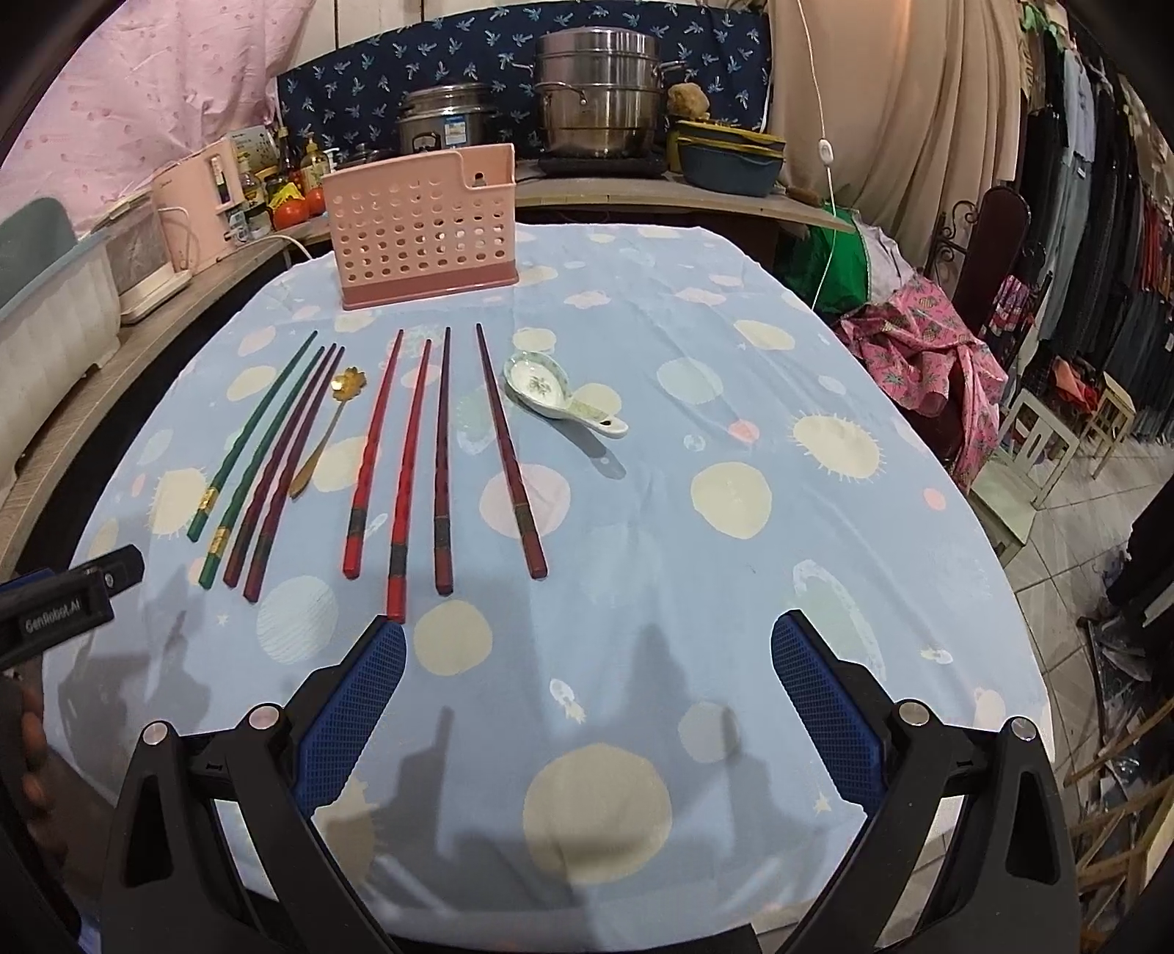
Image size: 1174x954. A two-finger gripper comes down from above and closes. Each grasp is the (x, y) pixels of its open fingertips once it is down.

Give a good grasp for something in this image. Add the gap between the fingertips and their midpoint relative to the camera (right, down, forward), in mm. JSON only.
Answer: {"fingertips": [[343, 368], [352, 405]], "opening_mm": 59, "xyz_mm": [-177, -79, 292]}

